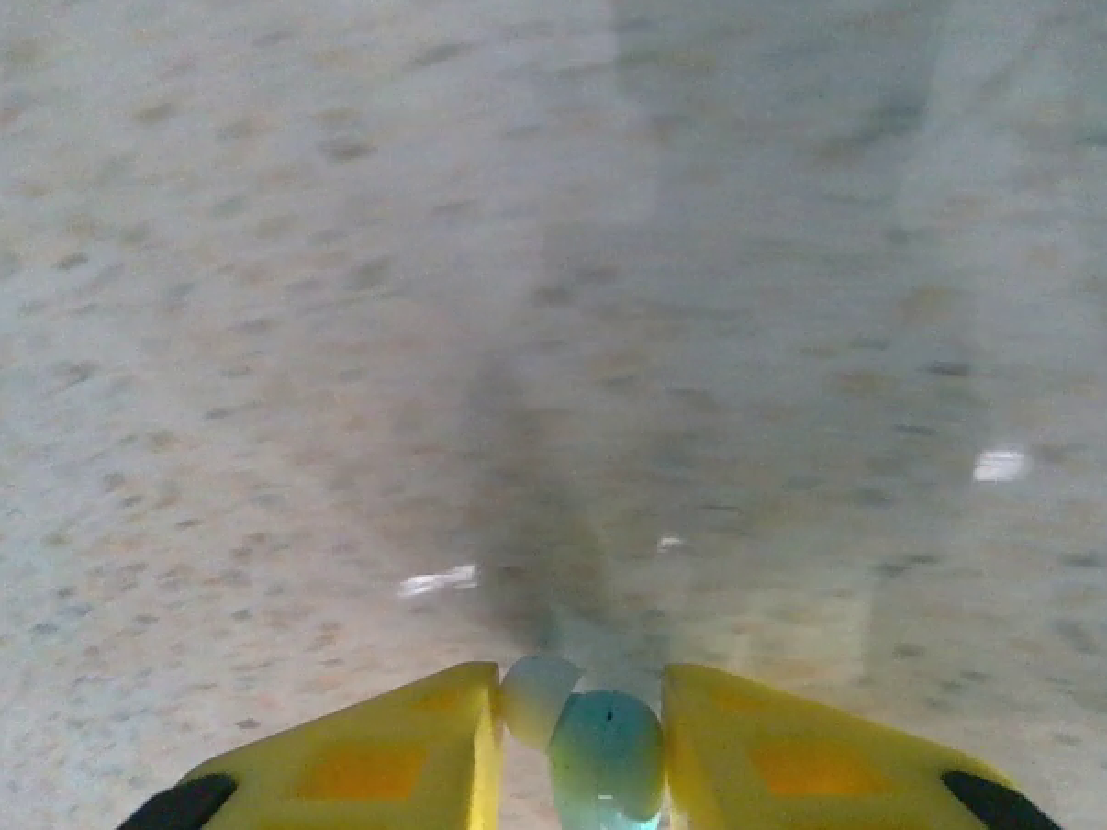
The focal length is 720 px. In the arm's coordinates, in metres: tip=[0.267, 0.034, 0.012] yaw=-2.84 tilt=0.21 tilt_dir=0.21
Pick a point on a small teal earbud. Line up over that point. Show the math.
Small teal earbud: at (604, 768)
Going straight down, the gripper lands at: (582, 700)
Error right in the image ≈ 0.005 m
Error up in the image ≈ -0.001 m
Image right, in the arm's axes = (cos(yaw), sin(yaw)) = (cos(-2.84), sin(-2.84)) = (-0.955, -0.297)
Image up, in the arm's axes = (-sin(yaw), cos(yaw)) = (0.297, -0.955)
Move = error right × image right + error up × image up = 0.005 × (-0.955, -0.297) + (-0.001) × (0.297, -0.955) = (-0.005, -0.001) m
Target = tip + move = (0.267, 0.034) + (-0.005, -0.001) = (0.262, 0.033) m
Distance to move = √((-0.005)² + (-0.001)²) = 0.005 m
Lined up already (within 0.02 m)? 0.005 < 0.02, so yes
